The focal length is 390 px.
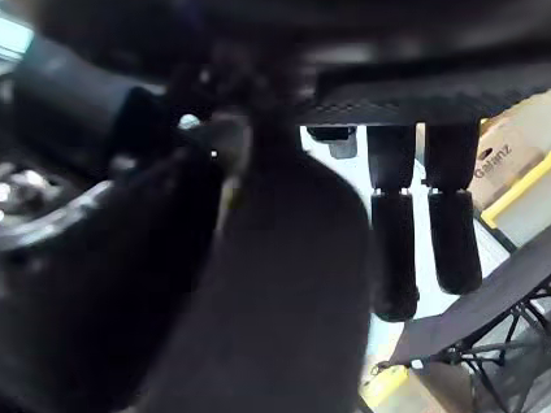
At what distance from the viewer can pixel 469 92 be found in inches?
2.33

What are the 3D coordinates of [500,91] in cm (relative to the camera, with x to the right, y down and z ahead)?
(3.5, -1.8, 5.7)

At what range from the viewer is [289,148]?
2.59 inches

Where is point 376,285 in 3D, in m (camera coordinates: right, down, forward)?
(0.035, 0.028, 0.133)

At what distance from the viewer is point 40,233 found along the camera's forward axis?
0.164 ft

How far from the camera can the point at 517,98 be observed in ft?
0.197

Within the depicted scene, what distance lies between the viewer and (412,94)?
0.201ft

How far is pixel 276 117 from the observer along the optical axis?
0.066 m

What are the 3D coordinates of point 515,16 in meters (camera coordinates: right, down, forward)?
(0.029, -0.023, 0.045)

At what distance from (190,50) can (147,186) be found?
0.020m

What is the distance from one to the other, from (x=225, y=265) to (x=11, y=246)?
2.5cm

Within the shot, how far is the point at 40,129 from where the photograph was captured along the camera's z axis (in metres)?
0.056

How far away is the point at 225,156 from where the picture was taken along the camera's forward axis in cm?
6.6

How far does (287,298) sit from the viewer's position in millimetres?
57

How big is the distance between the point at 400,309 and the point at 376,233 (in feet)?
0.096
